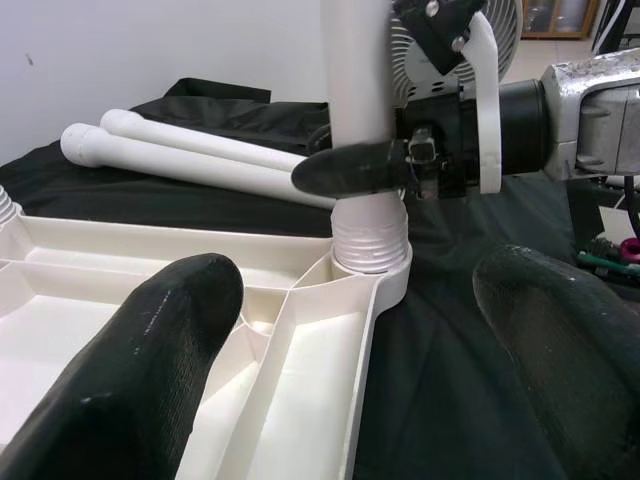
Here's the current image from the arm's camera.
lens-to-spot at (339, 405) distance:
20.2 cm.
the spot at (544, 398) vs the spot at (490, 390) nearer camera:
The spot at (544, 398).
camera depth of the spot at (292, 386):
21.5 cm.
the spot at (356, 120) z distance from camera:
22.3 cm.
